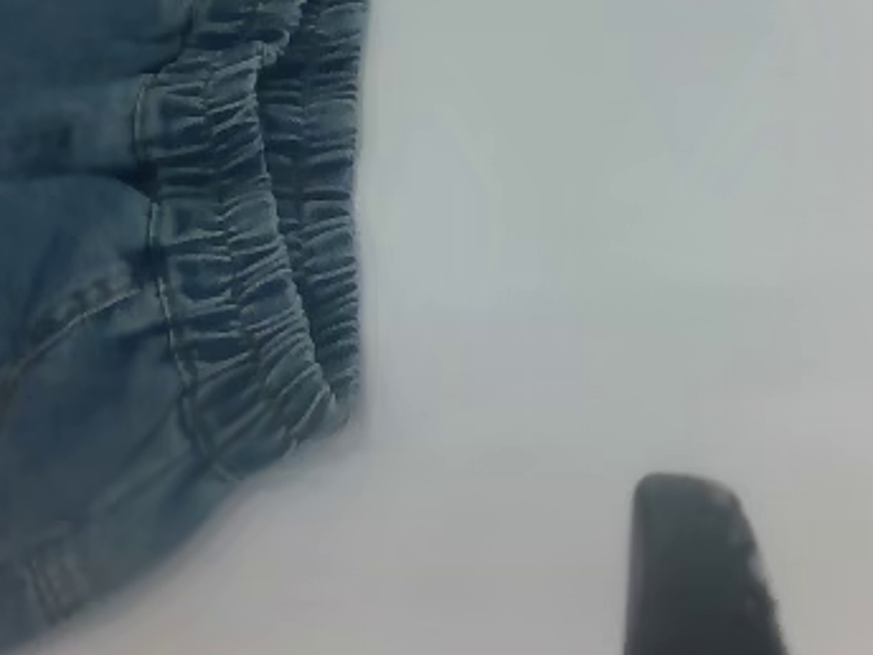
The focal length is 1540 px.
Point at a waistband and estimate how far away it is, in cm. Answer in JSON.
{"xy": [267, 206], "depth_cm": 49.1}
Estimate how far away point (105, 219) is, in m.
0.495
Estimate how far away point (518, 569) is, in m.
0.422
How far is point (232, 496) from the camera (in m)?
0.443
